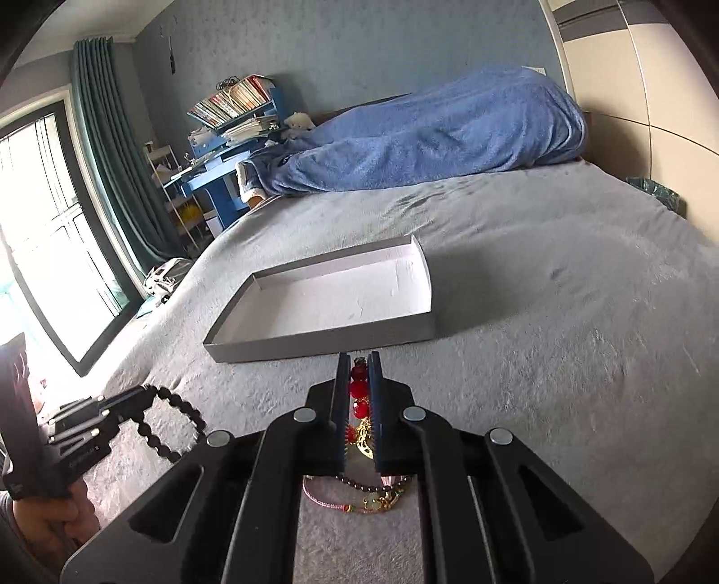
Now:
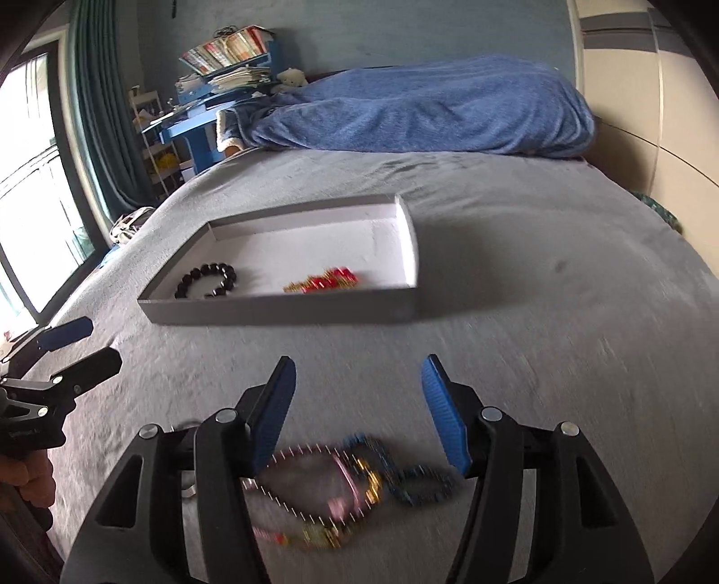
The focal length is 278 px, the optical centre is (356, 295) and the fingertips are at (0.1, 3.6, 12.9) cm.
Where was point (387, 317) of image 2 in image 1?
[413, 337]
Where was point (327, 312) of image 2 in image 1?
[365, 338]
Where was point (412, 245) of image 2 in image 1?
[427, 278]
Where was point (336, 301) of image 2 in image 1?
[371, 329]
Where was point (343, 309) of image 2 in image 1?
[377, 335]
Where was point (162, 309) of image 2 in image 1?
[226, 350]
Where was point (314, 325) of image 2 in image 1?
[356, 350]
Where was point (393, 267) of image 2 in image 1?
[414, 297]
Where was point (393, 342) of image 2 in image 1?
[420, 355]
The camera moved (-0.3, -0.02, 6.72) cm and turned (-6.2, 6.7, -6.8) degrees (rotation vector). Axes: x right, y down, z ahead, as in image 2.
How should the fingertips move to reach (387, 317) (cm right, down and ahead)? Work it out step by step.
Match in image 1: (413, 337)
Lens distortion: too large to triangulate
Estimated depth ~ 21.8 cm
Right of the camera = (x - centre x) * depth / focal length = (387 - 356) * 21.8 / 278 = 2.4 cm
Down from the camera = (y - centre y) * depth / focal length = (317 - 295) * 21.8 / 278 = 1.7 cm
From the fingertips = (right, down, depth) - fingertips = (2.4, 1.7, 21.8) - (0.1, 3.6, 12.9) = (2.3, -1.9, 8.9) cm
Is that point where the fingertips would close? no
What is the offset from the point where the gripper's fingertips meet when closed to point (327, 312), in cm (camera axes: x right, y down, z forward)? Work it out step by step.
Match in image 1: (365, 338)
Lens distortion: small
With the camera's turn undone = (365, 338) rotated by (6.2, -6.7, 6.8) degrees = (329, 307)
Disparity in y = 307 - 312 = -5 px, too small to triangulate
Estimated depth ~ 21.8 cm
Right of the camera = (x - centre x) * depth / focal length = (327 - 356) * 21.8 / 278 = -2.3 cm
Down from the camera = (y - centre y) * depth / focal length = (312 - 295) * 21.8 / 278 = 1.3 cm
From the fingertips = (right, down, depth) - fingertips = (-2.3, 1.3, 21.8) - (0.1, 3.6, 12.9) = (-2.4, -2.3, 8.9) cm
Is that point where the fingertips would close? no
